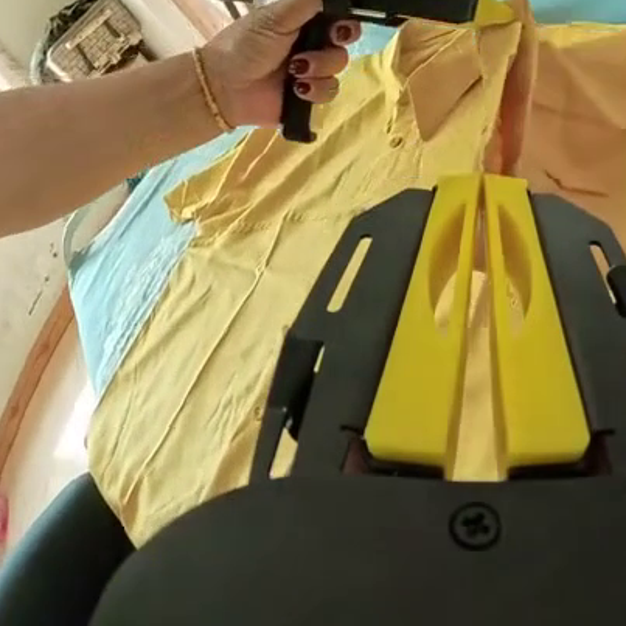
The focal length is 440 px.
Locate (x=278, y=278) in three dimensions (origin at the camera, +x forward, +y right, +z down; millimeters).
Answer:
(464, -36, -34)

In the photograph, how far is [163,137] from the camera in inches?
11.15

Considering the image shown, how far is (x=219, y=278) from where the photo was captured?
0.548m

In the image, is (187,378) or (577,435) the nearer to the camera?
(577,435)

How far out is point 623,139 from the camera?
22.0 centimetres

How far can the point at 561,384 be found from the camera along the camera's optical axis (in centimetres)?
6.4

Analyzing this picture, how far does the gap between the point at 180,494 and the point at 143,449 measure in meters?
0.106

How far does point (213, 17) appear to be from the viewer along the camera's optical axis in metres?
1.604

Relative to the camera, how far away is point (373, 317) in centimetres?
8.2

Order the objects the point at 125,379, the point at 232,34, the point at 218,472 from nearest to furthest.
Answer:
1. the point at 232,34
2. the point at 218,472
3. the point at 125,379

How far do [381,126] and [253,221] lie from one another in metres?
0.200

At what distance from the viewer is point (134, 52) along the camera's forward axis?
2034 millimetres

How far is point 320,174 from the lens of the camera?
19.78 inches

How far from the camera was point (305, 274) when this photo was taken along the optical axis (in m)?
0.434

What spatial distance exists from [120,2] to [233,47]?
229.4 centimetres

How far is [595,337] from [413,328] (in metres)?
0.033

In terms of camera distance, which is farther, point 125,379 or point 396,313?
point 125,379

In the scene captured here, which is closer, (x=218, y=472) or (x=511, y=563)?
(x=511, y=563)

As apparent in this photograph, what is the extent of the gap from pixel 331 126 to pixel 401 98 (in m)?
0.126

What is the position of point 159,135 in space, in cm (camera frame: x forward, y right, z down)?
(28.1, -11.0, -10.9)

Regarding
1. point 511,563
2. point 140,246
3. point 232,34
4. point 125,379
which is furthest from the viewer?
point 140,246

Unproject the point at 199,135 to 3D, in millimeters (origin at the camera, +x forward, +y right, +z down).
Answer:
(292, -85, -115)

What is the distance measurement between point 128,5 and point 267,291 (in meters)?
2.213
